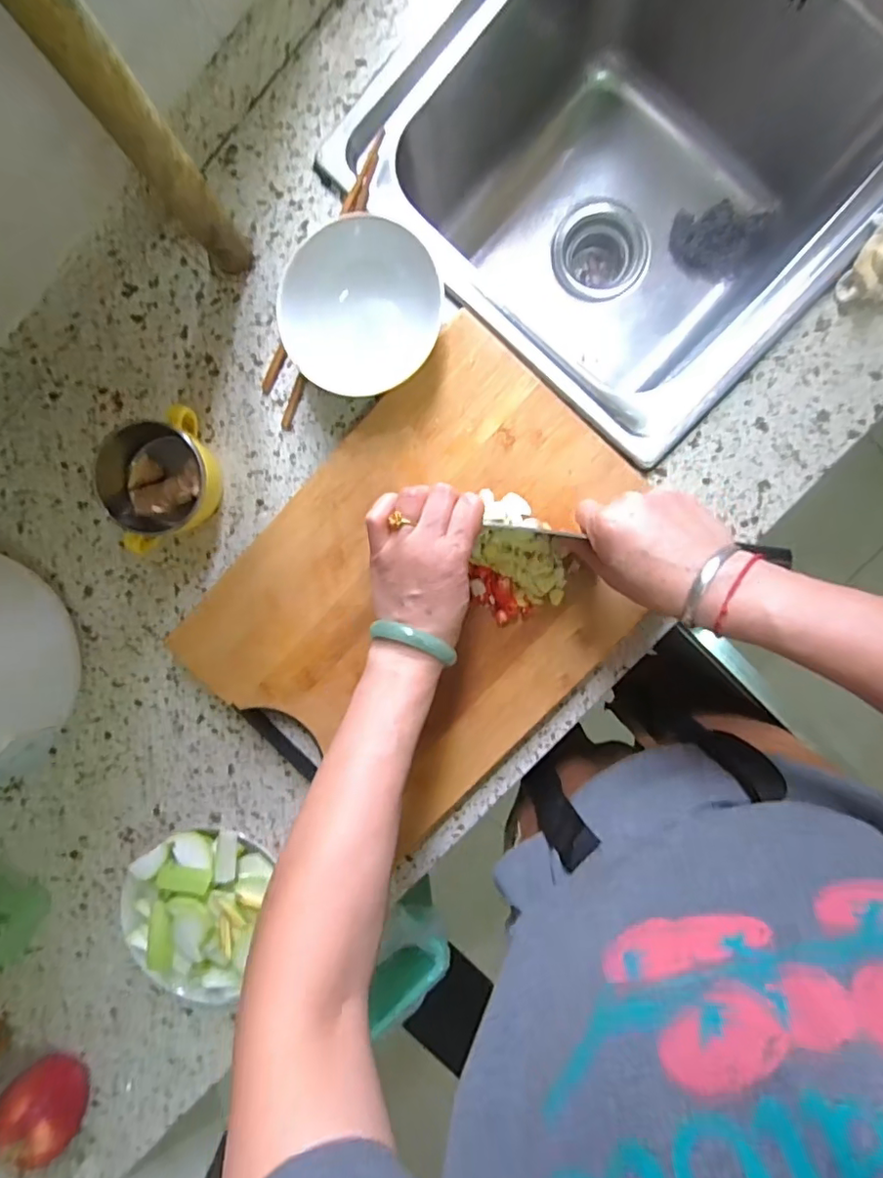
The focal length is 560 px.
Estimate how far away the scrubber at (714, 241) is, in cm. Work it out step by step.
Edges: (668, 236), (769, 236)
Physical size ≈ 11.6 cm
Apparent size = 769 − 668 = 101 px
Distance = focal length × physical size ÷ apparent size = 560 × 11.6 ÷ 101 = 64.3 cm
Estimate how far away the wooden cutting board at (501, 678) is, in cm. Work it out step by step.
Edges: (531, 370), (224, 704)
Physical size ≈ 40.5 cm
Apparent size = √((531 − 224)² + (704 − 370)²) = 454 px
Distance = focal length × physical size ÷ apparent size = 560 × 40.5 ÷ 454 = 50.0 cm
